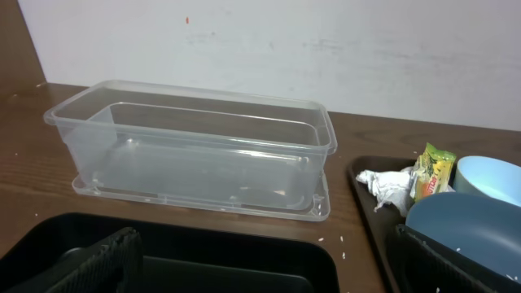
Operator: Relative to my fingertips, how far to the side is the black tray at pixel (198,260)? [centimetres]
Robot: left 6cm
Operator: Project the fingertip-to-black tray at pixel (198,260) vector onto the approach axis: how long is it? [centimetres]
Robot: approx. 11cm
